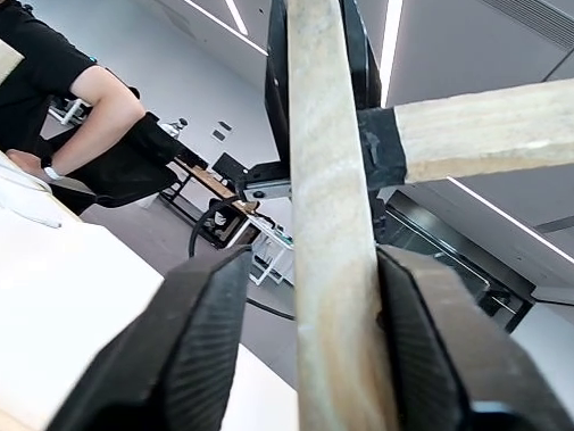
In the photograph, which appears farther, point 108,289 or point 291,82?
point 108,289

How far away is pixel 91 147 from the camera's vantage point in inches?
37.58

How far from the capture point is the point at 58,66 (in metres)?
0.940

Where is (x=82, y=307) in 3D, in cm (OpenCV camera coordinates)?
(-25.9, 11.8, 45.0)

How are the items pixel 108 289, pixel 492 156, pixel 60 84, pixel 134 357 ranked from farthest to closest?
pixel 60 84, pixel 108 289, pixel 492 156, pixel 134 357

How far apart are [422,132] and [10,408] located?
351 mm

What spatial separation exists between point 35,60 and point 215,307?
1.137 meters

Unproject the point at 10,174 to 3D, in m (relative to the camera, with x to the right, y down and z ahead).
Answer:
(-0.525, -0.077, 0.696)

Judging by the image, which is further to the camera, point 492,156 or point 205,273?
point 492,156

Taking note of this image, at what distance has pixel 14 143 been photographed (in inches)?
38.20

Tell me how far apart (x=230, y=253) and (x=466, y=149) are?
0.088 meters

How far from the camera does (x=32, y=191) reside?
688 millimetres

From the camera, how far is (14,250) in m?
0.471

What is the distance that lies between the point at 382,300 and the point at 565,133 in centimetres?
8.6

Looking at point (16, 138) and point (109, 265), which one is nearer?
point (109, 265)

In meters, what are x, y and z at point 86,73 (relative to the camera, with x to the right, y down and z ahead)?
(-0.514, -0.365, 0.946)

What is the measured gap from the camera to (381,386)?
0.228ft

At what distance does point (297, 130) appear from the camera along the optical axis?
0.107m

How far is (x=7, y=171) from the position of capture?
0.695 meters

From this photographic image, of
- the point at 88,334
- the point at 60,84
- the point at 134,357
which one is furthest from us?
the point at 60,84

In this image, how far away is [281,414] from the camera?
0.520 m

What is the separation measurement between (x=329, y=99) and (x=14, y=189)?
2.370 feet

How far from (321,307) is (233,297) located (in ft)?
0.068
